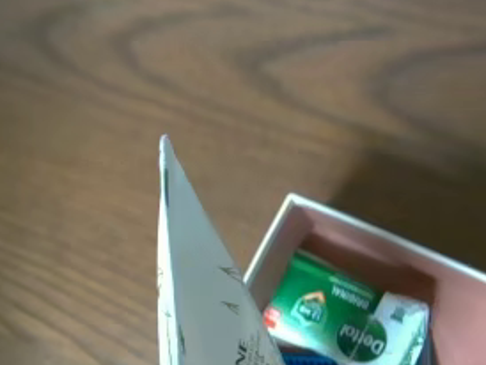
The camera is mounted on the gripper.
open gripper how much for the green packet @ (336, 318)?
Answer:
Just about 0.046 meters.
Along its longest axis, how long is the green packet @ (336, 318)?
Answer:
That's around 0.088 meters.
